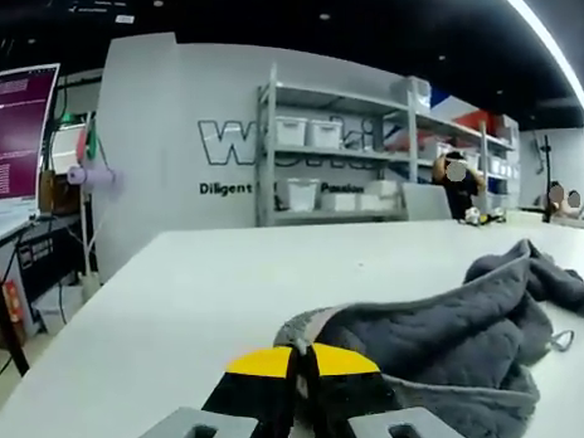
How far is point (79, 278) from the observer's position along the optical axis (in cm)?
167.0

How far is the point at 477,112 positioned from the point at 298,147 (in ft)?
12.755

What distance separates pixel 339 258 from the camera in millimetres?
564

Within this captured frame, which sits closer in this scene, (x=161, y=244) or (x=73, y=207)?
(x=161, y=244)

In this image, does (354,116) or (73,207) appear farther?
(354,116)

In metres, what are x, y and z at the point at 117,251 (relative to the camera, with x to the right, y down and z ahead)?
(-1.686, 0.294, 2.170)

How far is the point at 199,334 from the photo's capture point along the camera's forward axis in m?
0.248

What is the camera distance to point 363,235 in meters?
0.848

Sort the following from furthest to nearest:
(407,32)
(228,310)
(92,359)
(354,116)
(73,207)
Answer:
(354,116) → (407,32) → (73,207) → (228,310) → (92,359)

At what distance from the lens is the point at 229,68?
248.2cm

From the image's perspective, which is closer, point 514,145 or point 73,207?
point 73,207

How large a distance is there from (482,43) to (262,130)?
2811mm

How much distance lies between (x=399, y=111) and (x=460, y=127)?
1021 millimetres

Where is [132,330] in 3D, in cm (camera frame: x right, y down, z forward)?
(-17.6, 12.0, 23.7)

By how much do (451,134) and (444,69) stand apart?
3.066 ft

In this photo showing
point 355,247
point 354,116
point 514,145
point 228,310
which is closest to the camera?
point 228,310

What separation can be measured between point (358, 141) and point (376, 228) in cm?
224.4

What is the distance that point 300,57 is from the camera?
2.709 m

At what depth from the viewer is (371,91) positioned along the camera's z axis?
3.022 metres

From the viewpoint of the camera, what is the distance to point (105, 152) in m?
2.005

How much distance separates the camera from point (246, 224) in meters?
2.707

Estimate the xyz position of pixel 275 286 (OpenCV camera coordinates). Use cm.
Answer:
(-2.6, 10.2, 39.8)

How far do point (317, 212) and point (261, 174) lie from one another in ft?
2.484
